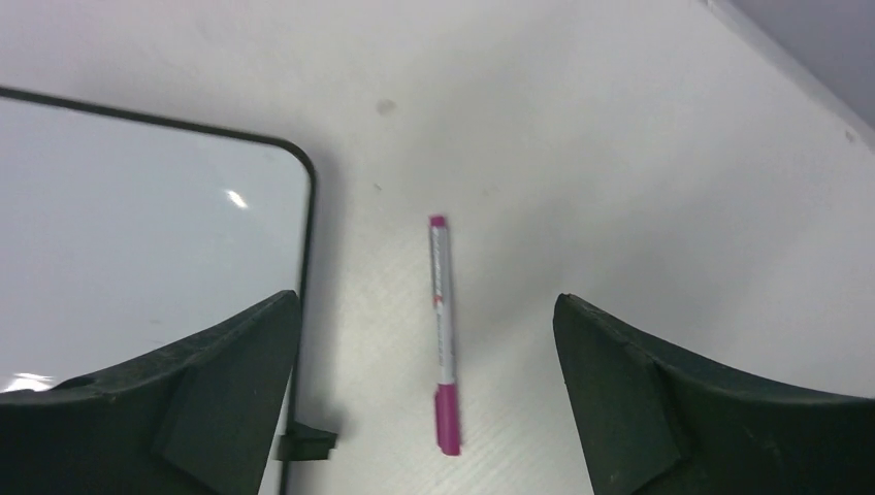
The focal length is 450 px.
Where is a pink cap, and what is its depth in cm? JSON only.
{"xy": [448, 396], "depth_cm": 26.7}
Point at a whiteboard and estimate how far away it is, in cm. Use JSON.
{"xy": [156, 211], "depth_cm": 22.7}
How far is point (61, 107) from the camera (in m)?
0.211
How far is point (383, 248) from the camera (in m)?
0.281
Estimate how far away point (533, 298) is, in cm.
26.7
